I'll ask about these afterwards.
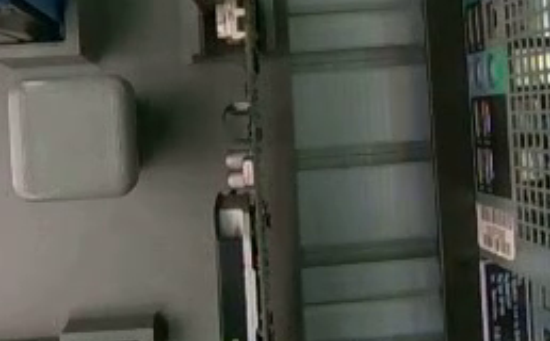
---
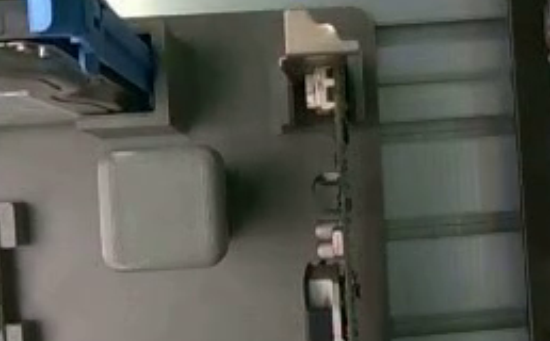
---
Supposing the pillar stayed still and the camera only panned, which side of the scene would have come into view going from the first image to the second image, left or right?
left
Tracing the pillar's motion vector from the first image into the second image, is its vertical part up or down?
down
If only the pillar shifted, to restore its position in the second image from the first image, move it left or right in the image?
right
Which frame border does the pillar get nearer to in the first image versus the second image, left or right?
left
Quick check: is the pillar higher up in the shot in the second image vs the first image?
no
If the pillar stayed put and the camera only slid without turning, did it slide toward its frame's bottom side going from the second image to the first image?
yes
